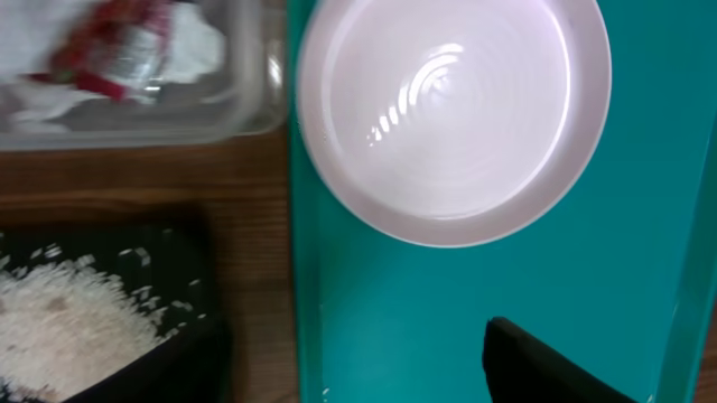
[request] Would the gripper have to move left or right to meet the teal tray at (601, 279)?
[reply] right
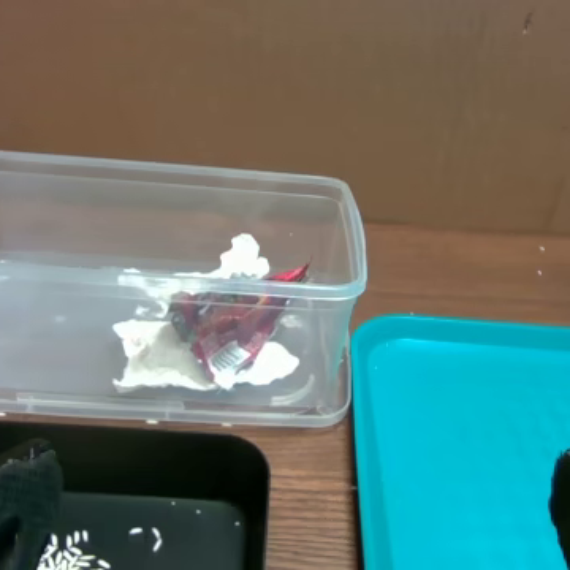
[request] Would the gripper have to move left or right to meet the black tray at (174, 483)?
[reply] left
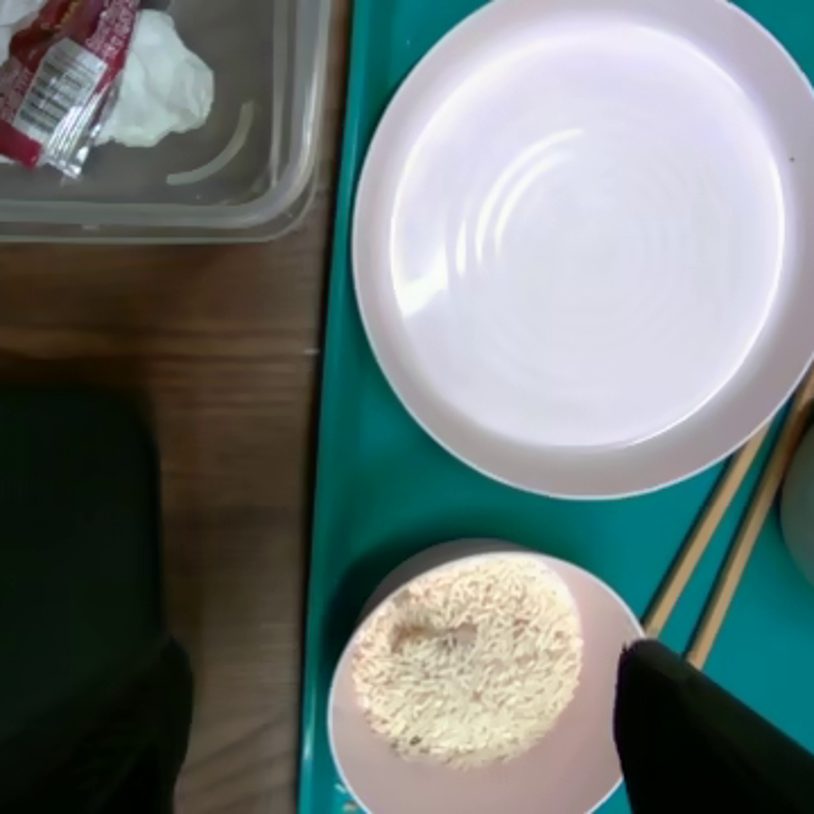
[request] Would the gripper have to move left or right to meet the white plate at (602, 202)?
[reply] right
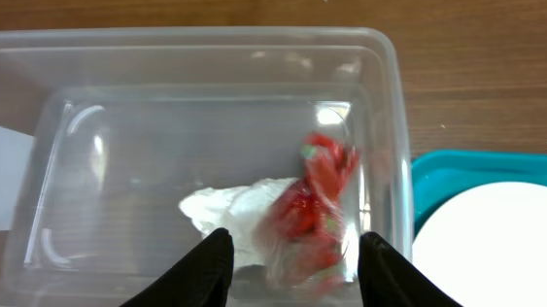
[request] Would the gripper have to move left or right to meet the white plate at (511, 243)?
[reply] right
